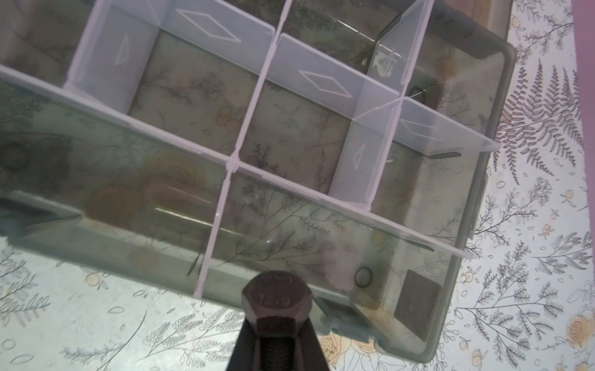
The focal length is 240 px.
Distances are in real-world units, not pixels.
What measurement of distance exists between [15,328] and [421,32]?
28.8 centimetres

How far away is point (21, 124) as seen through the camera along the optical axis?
0.133m

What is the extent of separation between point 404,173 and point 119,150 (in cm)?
20.9

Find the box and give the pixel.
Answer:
[433, 197]

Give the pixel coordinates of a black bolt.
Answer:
(276, 304)

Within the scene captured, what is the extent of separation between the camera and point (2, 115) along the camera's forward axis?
5.15 inches

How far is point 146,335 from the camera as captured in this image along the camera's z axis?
15.4 cm

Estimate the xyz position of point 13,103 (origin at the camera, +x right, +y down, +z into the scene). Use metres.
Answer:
(-0.170, -0.046, 0.132)

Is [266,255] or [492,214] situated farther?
[492,214]

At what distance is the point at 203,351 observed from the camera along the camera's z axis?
0.163 m

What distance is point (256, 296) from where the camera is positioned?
7.4 centimetres

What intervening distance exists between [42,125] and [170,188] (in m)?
0.082

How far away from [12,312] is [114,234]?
2.77 inches

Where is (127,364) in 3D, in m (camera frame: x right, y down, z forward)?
(-0.112, 0.109, 0.150)

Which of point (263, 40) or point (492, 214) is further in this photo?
point (492, 214)

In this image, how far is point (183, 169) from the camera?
0.158 metres

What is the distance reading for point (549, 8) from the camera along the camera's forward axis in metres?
0.250

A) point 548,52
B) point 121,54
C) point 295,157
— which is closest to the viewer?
point 121,54

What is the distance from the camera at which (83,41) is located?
0.095 meters
